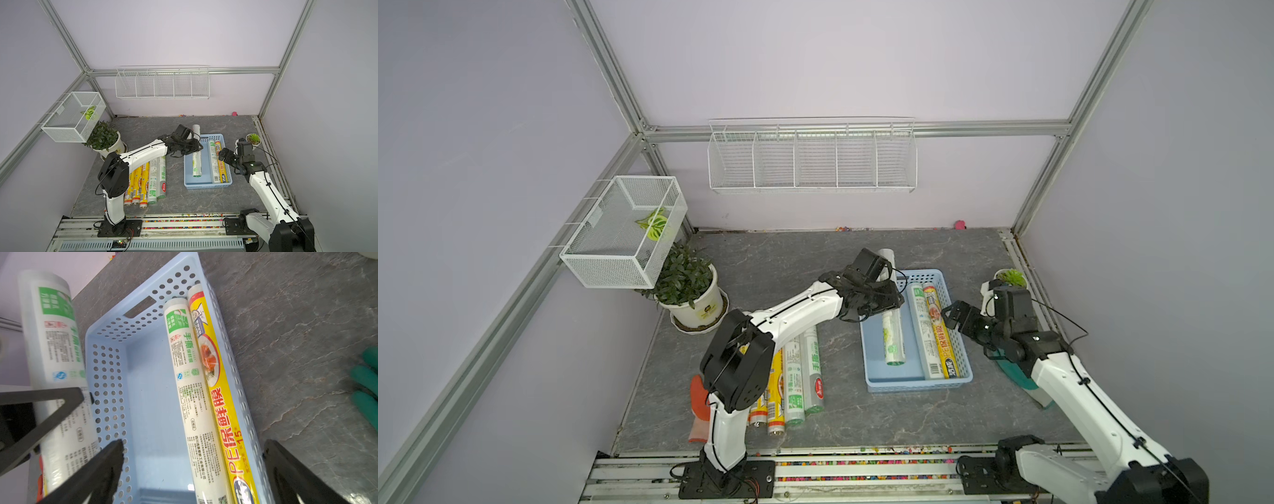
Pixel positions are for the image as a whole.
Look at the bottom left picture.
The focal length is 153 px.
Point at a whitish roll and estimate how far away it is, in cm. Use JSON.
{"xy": [190, 384], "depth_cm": 20.7}
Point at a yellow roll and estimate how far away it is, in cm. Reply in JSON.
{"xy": [220, 408], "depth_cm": 18.8}
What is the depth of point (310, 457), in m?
0.172
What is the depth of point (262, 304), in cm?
21.9
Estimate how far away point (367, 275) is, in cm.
16.8
